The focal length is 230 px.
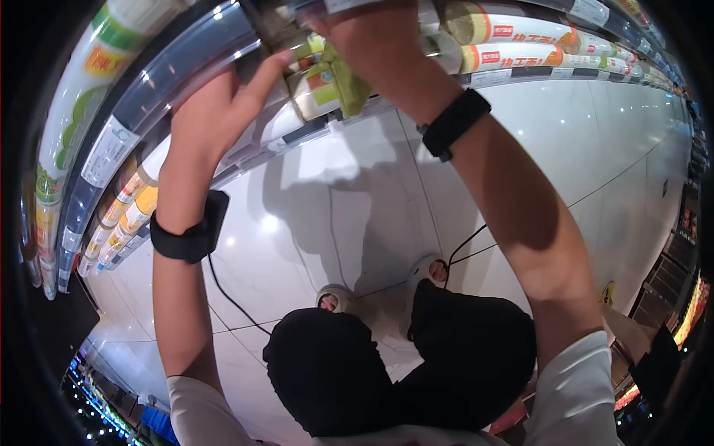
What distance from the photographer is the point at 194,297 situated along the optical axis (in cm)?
16.9

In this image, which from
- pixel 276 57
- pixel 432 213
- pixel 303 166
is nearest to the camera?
pixel 276 57

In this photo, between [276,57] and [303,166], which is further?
[303,166]

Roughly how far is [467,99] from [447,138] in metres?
0.036

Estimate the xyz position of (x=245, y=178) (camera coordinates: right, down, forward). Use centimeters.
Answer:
(-30.1, -11.8, 50.0)

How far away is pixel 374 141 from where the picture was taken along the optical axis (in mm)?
490

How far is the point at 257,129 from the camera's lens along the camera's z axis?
0.249 m

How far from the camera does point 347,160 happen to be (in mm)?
505

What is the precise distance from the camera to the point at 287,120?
0.256 meters

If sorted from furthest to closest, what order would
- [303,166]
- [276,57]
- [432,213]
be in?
[432,213], [303,166], [276,57]

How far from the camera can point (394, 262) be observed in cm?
60.3

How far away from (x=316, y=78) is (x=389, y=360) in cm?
88.4

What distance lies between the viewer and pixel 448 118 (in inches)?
5.86

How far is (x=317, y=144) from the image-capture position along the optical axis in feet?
1.604

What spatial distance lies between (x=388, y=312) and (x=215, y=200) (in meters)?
0.586

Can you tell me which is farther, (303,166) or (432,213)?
(432,213)

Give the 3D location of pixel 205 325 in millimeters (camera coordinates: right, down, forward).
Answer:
(-182, 112, 191)

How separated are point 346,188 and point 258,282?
0.386 m

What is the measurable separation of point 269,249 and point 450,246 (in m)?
0.495

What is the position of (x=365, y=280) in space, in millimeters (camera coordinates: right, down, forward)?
(-7, 148, 617)

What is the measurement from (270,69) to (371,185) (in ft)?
1.307

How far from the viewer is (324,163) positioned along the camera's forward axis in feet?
1.648

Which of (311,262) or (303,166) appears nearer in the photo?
(303,166)
